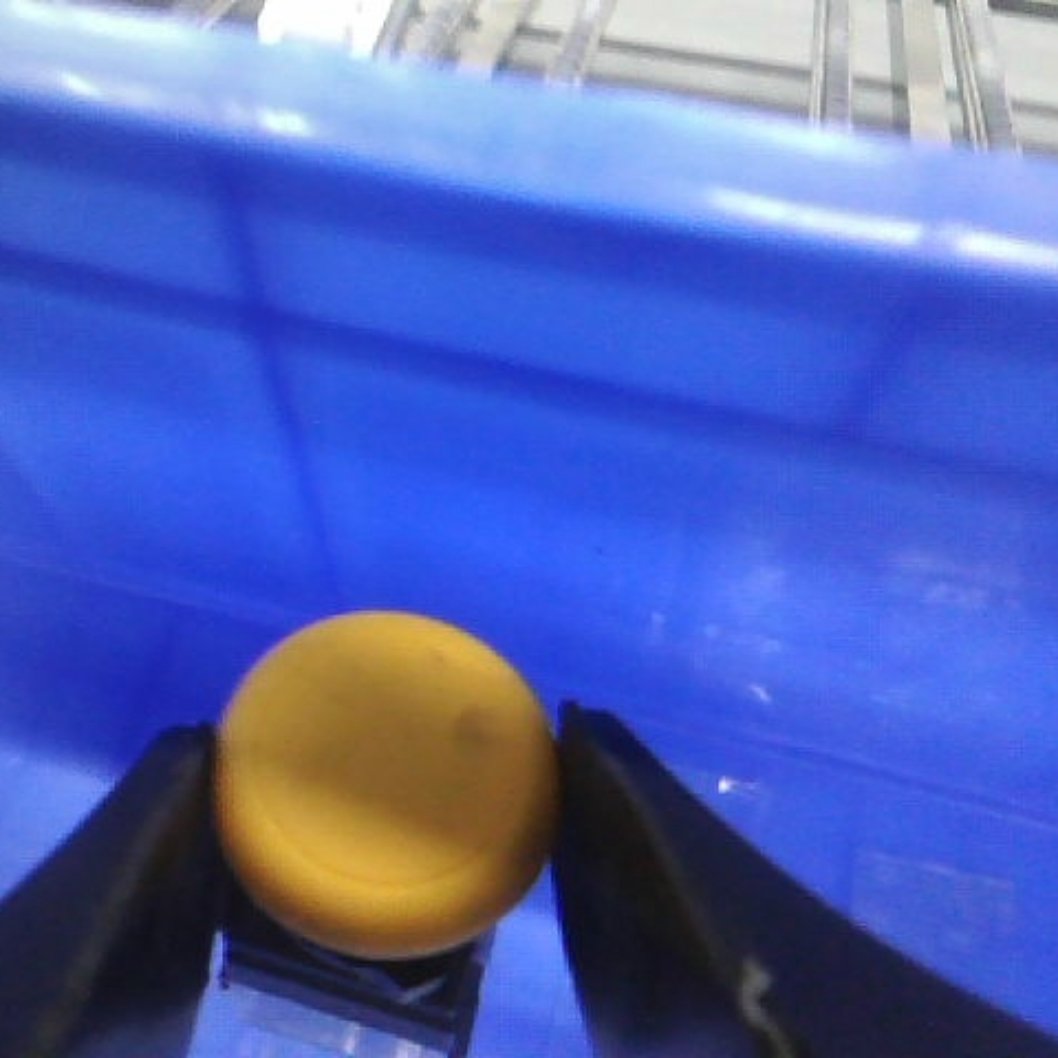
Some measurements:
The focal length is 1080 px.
What's the minimum gripper opening that fits around the yellow button? Answer in a sentence.
Answer: A gripper closing on the yellow button needs an opening of about 33 millimetres.
quick check: the blue crate or the yellow button closer to cam? Answer in a sentence.
Answer: Between the blue crate and the yellow button, the one that comes first in depth is the yellow button.
